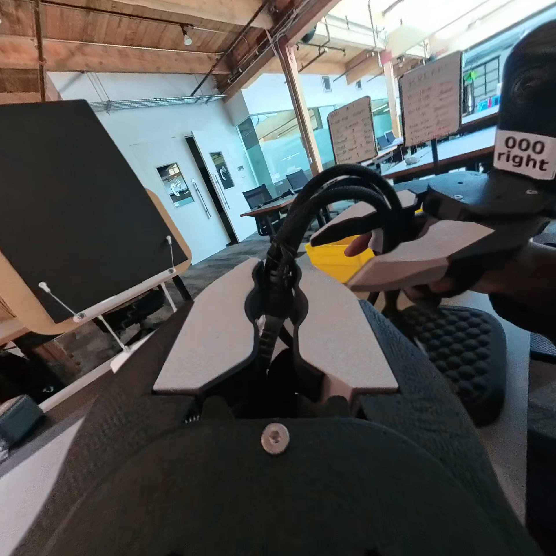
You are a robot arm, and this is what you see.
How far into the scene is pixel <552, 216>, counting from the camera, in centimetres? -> ~15.0 centimetres
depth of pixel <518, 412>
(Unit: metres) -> ~0.220 metres
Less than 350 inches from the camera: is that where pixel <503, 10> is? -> yes
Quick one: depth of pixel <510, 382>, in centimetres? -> ~24.5 centimetres
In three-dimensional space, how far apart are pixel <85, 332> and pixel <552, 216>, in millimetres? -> ~4309 millimetres
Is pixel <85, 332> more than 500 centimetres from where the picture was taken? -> no
